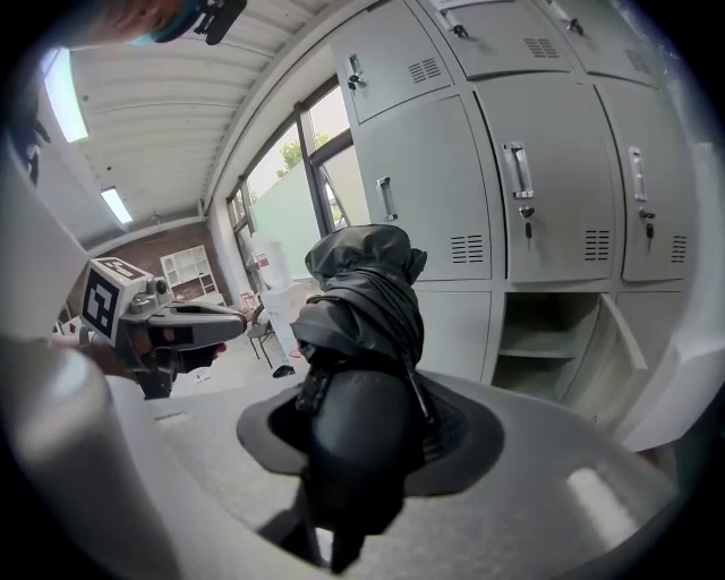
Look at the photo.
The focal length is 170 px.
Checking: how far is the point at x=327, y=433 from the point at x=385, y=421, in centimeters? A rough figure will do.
3 cm
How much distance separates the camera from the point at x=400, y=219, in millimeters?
412 mm
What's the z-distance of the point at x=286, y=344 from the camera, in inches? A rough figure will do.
59 in
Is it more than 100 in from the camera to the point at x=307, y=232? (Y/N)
N
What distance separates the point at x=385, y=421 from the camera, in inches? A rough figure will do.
3 in
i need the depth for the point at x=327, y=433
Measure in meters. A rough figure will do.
0.07 m
